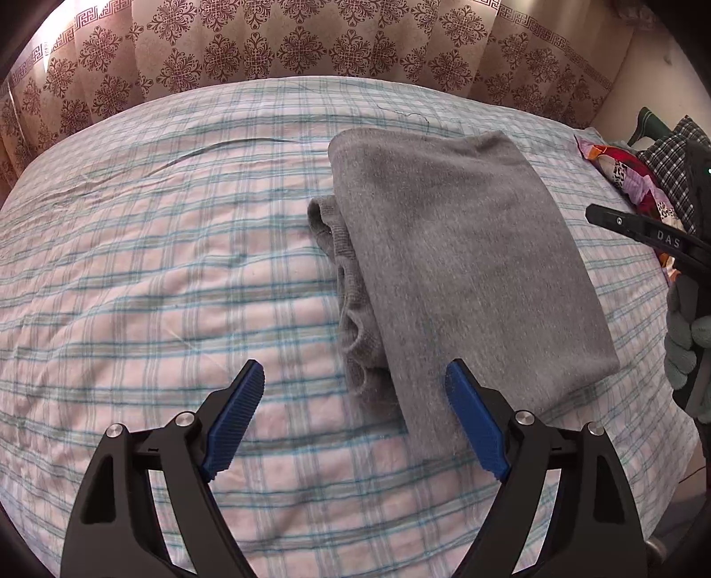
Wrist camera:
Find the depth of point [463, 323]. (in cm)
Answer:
Point [463, 323] sits about 14.0 centimetres away.
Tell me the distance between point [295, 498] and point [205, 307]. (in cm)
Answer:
They're about 13.7 centimetres apart.
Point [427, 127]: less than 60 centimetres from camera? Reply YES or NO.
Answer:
YES
